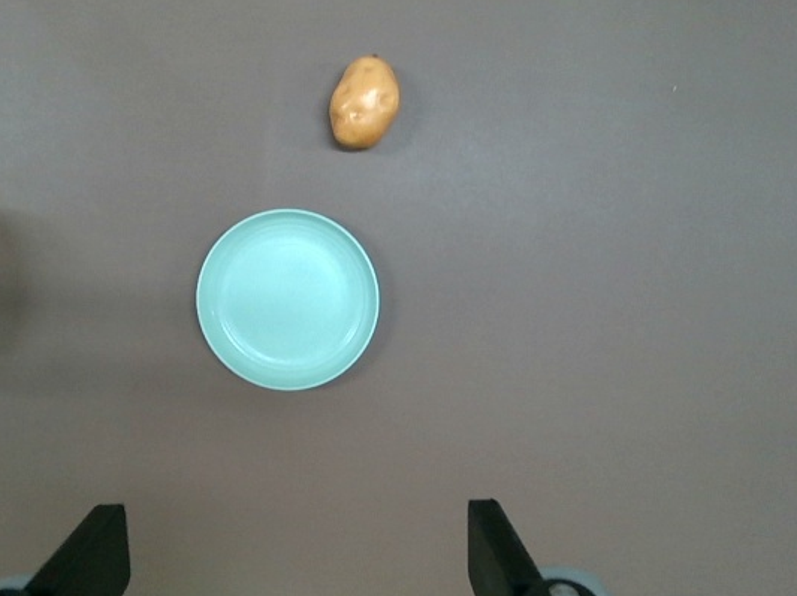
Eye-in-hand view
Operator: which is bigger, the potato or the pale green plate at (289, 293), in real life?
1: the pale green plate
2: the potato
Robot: 1
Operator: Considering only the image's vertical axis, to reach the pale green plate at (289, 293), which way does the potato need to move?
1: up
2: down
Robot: 2
